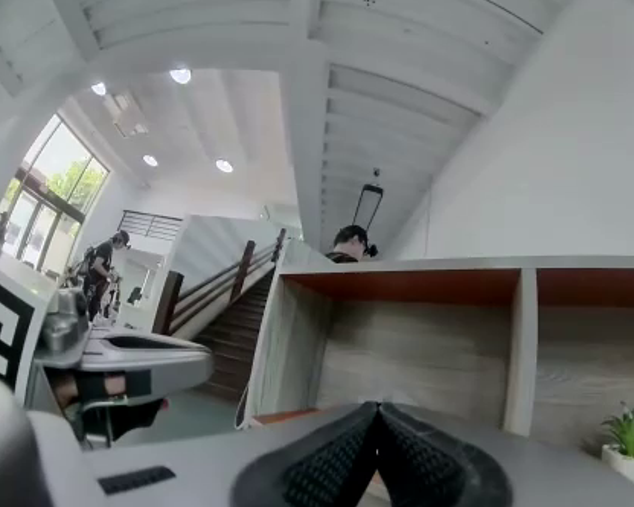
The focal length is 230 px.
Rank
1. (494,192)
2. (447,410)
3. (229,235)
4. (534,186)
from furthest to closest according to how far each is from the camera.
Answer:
1. (229,235)
2. (494,192)
3. (534,186)
4. (447,410)

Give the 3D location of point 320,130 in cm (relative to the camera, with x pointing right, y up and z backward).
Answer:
(-0.4, 106.8, -196.0)

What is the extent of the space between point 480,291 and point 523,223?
2.797 feet

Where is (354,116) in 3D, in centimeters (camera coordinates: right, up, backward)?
(25.3, 113.3, -179.5)

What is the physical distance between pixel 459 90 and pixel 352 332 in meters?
1.53

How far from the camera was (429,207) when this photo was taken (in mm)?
2020

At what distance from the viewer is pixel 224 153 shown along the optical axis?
3.88m

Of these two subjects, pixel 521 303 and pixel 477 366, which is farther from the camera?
pixel 477 366

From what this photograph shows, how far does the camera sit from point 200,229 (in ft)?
11.06

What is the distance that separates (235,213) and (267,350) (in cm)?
505.8

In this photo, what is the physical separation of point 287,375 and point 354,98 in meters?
1.93

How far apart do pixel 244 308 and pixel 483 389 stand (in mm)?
4362

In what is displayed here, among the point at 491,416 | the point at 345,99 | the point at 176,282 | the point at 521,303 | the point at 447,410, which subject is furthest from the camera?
the point at 176,282

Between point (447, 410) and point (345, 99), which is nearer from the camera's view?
point (447, 410)

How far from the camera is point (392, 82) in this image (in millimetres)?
1424

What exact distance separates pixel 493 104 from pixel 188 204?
5639mm

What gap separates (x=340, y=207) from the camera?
3033mm

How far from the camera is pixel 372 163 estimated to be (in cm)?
219.2

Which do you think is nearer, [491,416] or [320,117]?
[491,416]

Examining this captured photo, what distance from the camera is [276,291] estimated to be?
0.33m

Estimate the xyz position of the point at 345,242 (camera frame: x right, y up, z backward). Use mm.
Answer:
(174, 69, -1457)

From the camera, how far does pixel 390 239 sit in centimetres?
336.8

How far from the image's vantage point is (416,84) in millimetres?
1180
